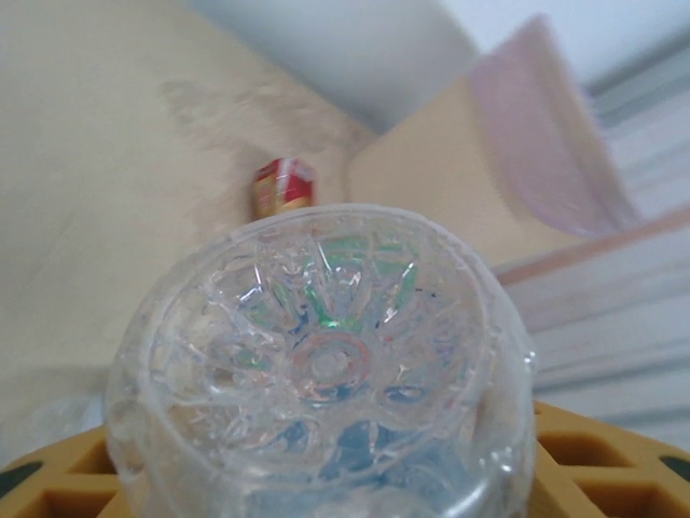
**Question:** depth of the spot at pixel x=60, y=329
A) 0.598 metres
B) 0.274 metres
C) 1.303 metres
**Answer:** B

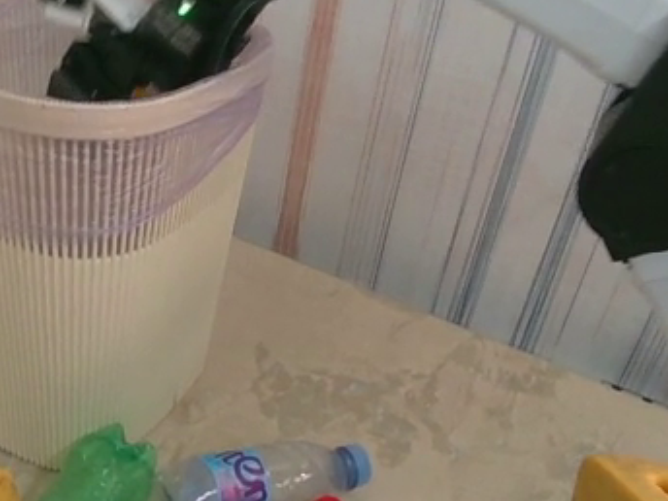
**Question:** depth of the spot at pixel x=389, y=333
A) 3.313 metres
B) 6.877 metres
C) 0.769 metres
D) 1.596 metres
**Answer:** C

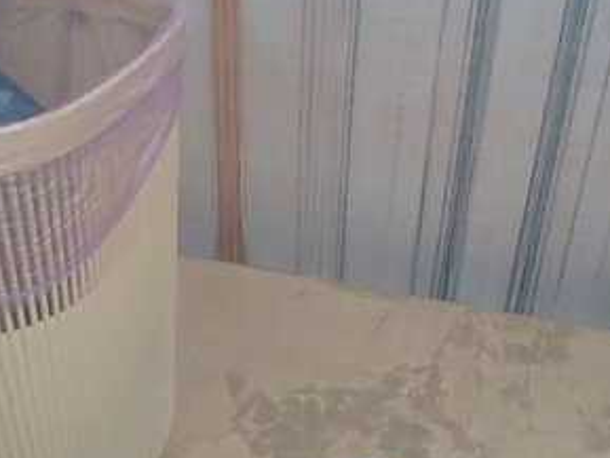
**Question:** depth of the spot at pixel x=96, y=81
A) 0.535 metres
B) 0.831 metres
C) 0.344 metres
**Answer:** A

